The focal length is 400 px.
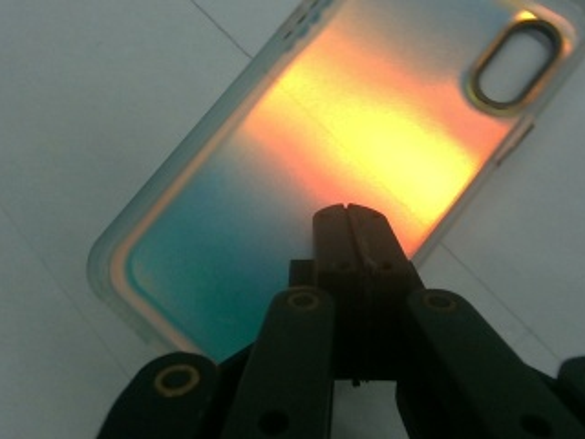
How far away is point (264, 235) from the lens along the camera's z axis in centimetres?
11.7

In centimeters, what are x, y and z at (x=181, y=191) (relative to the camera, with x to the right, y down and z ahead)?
(-3.4, -0.9, 12.3)

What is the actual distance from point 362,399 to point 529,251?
6.0 centimetres

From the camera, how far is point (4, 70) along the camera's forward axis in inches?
5.52

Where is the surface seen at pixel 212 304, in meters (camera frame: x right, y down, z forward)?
(-0.023, 0.025, 0.117)

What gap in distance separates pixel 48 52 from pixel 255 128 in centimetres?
7.9

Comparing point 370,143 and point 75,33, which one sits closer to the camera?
point 370,143

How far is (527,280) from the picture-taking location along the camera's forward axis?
0.104 metres

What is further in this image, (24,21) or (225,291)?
(24,21)

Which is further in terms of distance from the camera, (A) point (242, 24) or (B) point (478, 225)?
(A) point (242, 24)

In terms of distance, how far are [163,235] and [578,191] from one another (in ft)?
0.392

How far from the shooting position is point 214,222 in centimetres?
12.0

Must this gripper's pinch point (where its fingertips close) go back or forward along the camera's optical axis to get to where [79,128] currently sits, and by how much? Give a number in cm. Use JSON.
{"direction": "forward", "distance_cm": 2.1}

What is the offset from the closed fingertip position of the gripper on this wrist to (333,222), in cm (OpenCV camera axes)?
(-0.4, -0.6, -1.9)

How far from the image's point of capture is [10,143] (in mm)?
136

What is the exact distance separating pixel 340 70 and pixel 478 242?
6.5 centimetres

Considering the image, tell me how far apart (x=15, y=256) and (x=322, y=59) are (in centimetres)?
11.5

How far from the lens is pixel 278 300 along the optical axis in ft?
0.232

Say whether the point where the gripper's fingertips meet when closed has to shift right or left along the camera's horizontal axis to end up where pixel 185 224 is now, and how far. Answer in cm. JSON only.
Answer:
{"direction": "left", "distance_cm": 4.6}

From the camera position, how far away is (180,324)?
0.118 meters

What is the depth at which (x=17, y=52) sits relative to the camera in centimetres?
14.1

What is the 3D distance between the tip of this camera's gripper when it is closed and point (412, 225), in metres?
0.021

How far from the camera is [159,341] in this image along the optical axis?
118 mm

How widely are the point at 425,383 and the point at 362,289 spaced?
0.019 meters

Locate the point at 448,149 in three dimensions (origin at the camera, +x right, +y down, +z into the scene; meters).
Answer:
(0.045, -0.020, 0.112)
